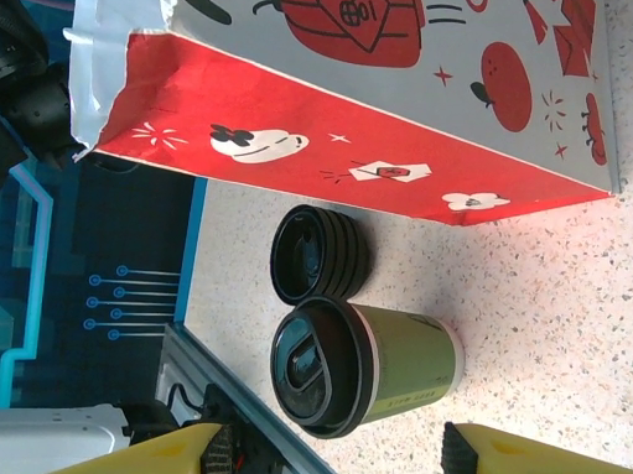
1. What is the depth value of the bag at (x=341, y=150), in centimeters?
Roughly 20.9 centimeters
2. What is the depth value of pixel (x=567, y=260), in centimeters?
Roughly 28.8 centimeters
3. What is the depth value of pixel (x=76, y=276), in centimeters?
Roughly 75.6 centimeters
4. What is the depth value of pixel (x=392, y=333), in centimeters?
Roughly 29.5 centimeters
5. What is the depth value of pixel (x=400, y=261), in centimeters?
Roughly 40.4 centimeters
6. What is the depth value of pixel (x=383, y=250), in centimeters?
Roughly 42.3 centimeters
